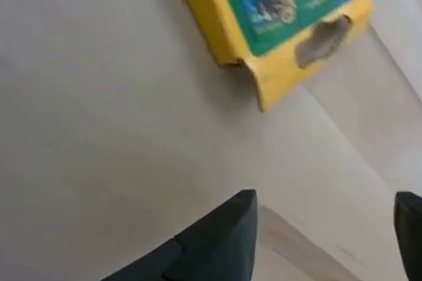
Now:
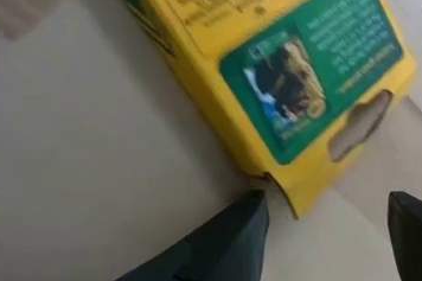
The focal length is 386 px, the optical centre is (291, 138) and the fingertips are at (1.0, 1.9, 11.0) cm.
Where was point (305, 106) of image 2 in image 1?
[278, 10]
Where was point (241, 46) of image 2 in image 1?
out of view
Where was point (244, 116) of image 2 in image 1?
[226, 2]
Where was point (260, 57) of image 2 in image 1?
out of view
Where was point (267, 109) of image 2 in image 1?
[246, 2]
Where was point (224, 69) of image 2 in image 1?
out of view
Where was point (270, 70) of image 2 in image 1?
out of view
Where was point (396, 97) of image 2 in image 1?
[355, 25]
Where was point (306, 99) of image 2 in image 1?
[280, 3]
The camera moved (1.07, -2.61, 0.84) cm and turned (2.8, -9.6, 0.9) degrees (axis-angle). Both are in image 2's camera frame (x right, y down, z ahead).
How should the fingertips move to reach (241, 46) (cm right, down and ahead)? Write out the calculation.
Match in image 1: out of view, so can't triangulate
Depth by eye ≈ 9.3 cm
Right of the camera = (x - centre x) × depth / focal length = (241 - 291) × 9.3 / 386 = -1.2 cm
Down from the camera = (y - centre y) × depth / focal length = (46 - 138) × 9.3 / 386 = -2.2 cm
From the fingertips = (right, down, depth) - fingertips = (-1.2, -2.2, 9.3) - (1.0, 1.9, 11.0) = (-2.2, -4.1, -1.7) cm
Between the fingers? no
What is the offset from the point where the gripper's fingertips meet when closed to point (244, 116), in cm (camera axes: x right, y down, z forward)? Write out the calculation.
Match in image 1: (226, 2)
Lens distortion: small
Without the rotation = (226, 2) rotated by (-2.8, 9.6, -0.9) degrees = (290, 25)
Disparity in y = 25 - 116 = -91 px
Pixels from centre = 25 - 138 = -113 px
Depth = (focal length × move down - pixels from centre × move ahead) / disparity = (386 × (-2.61) - (-113) × 0.84) / (-91) = (-1007.46 - (-94.92)) / (-91) = -912.54 / (-91) = 10.0 cm
Right of the camera = (x - centre x) × depth / focal length = (244 - 291) × 10.0 / 386 = -1.2 cm
Down from the camera = (y - centre y) × depth / focal length = (116 - 138) × 10.0 / 386 = -0.6 cm
From the fingertips = (right, down, depth) - fingertips = (-1.2, -0.6, 10.0) - (1.0, 1.9, 11.0) = (-2.2, -2.5, -1.0) cm
Between the fingers? no
